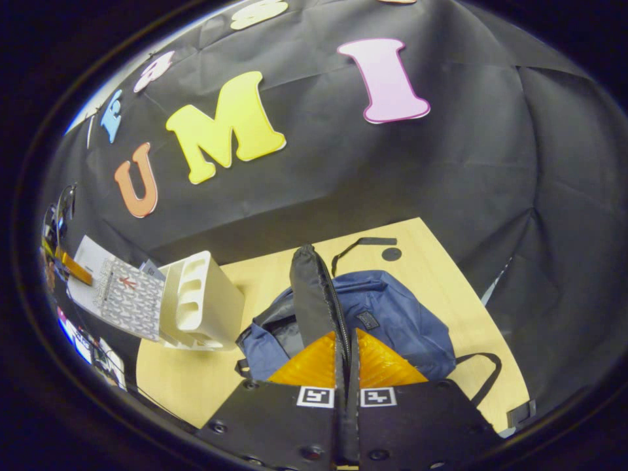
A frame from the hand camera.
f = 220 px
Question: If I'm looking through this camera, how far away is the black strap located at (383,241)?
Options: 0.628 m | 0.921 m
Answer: 0.628 m

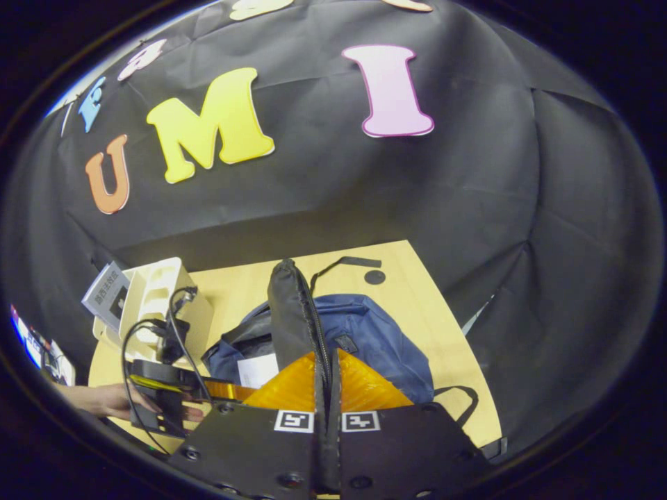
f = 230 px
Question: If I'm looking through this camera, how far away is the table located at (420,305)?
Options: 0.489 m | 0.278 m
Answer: 0.489 m

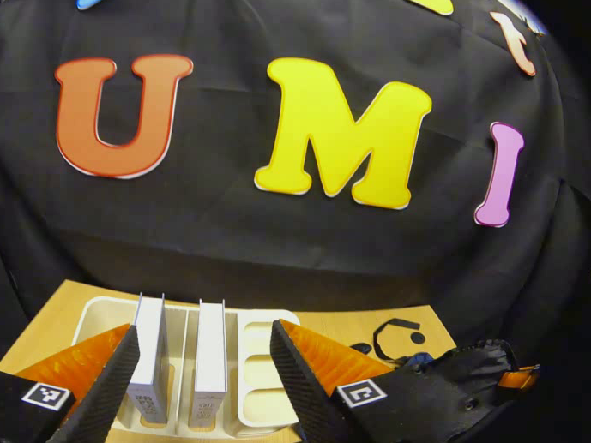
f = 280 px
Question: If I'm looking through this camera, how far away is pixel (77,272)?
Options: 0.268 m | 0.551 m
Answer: 0.551 m

